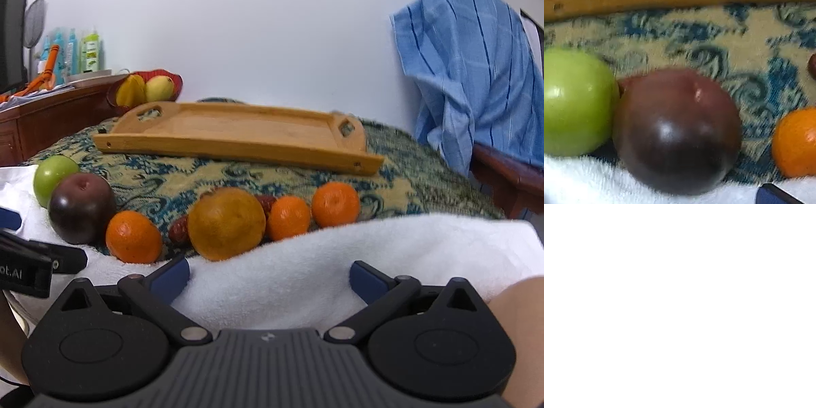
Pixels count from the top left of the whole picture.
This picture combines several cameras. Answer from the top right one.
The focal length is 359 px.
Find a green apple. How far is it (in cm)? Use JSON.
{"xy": [563, 109], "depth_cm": 16.1}
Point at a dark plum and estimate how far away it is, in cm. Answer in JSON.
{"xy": [676, 131], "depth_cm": 15.1}
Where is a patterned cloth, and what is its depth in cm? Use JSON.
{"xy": [697, 38], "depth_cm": 26.1}
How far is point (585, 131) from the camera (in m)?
0.167
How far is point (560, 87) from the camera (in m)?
0.162
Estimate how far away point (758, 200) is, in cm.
13.5
